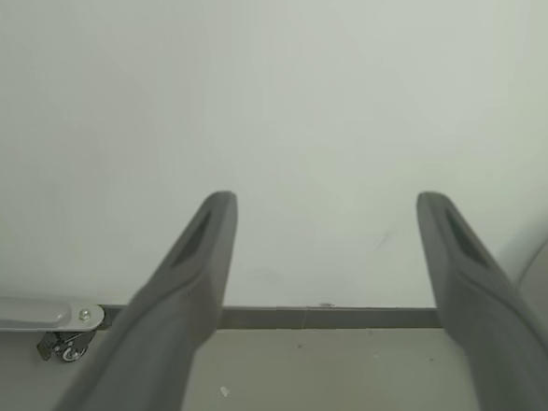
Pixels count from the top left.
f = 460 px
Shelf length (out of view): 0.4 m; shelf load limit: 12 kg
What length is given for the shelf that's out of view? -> The shelf's length is given as 0.4 m.
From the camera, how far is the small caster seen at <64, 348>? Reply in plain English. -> It's about 66.8 cm away.
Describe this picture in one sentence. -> Two grey gripper fingers are open in front of a plain pale wall with a grey baseboard, above a light floor with a few specks on it, and a caster on the end of a pale leg is at the lower left.
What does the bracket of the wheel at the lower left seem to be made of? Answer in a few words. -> Shiny metal
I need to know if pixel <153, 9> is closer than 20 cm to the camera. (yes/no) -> No.
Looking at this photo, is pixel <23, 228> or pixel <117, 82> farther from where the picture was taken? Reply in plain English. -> Pixel <23, 228> is deeper.
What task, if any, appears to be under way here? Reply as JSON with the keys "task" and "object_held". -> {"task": "none apparent", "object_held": null}
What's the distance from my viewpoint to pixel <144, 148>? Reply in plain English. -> It's about 57.9 cm away.
